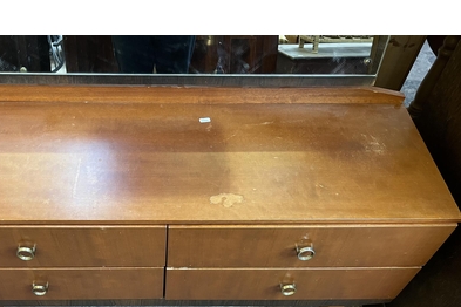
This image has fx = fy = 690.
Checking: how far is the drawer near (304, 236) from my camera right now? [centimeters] 144.5 cm
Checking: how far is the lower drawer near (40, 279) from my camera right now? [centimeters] 156.4 cm
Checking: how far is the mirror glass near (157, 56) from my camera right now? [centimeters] 159.8 cm
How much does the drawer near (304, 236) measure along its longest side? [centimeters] 60.1 cm
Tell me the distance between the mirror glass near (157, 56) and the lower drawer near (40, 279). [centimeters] 57.7 cm
